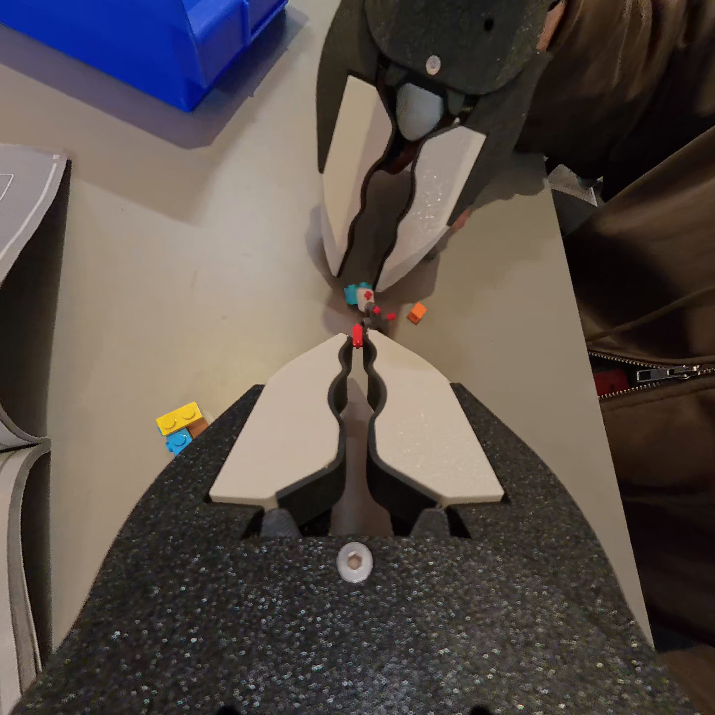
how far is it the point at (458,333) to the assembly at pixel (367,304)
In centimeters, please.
7.1 centimetres.
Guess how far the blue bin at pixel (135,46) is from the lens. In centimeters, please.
17.7 centimetres.
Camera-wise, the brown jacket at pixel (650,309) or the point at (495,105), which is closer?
The point at (495,105).
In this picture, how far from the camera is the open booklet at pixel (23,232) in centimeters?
13.4 centimetres.
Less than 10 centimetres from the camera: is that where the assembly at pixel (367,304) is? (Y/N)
N.
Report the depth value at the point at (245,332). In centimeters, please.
17.0 centimetres.
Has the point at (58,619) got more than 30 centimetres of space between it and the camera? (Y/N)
N.
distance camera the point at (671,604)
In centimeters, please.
20.2 centimetres.
